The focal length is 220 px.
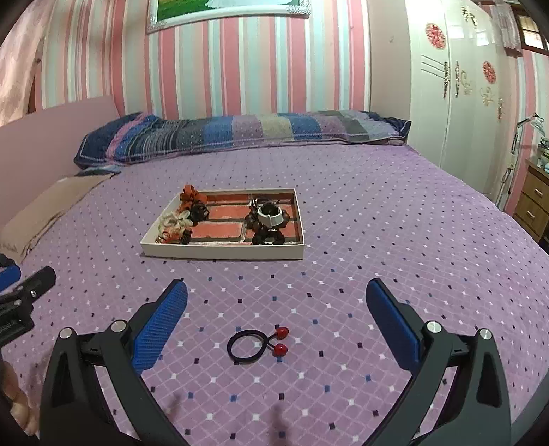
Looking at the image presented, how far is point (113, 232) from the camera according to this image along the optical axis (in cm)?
47.2

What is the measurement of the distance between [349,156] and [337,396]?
3.124ft

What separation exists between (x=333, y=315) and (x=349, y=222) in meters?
0.260

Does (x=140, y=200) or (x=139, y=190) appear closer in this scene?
(x=140, y=200)

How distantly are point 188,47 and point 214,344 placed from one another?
192.7 centimetres

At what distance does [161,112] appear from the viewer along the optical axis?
4.855ft

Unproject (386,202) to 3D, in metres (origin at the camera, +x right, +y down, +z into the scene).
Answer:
(0.322, -0.059, 0.568)

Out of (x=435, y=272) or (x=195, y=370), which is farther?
(x=435, y=272)

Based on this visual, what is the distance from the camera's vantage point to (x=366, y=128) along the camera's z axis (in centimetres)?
119.7

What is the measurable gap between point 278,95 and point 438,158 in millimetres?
1338

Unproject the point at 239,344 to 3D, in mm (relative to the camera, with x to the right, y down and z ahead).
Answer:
(-45, 157, 248)

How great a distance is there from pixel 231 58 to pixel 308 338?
1.821m

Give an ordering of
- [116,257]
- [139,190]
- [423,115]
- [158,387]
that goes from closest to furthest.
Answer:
[158,387] → [116,257] → [139,190] → [423,115]

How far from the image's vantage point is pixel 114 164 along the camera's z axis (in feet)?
3.332

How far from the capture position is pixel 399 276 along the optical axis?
13.18 inches

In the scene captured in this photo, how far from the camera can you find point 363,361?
21.5 cm

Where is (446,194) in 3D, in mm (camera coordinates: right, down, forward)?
(622, -99, 602)

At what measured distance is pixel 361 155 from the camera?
3.132 feet

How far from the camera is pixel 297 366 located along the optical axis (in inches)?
8.64

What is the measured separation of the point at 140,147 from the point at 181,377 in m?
1.247

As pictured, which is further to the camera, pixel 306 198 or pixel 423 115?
pixel 423 115

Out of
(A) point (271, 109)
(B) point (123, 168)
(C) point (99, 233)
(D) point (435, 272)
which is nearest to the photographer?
(D) point (435, 272)

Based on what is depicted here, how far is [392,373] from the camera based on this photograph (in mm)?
192
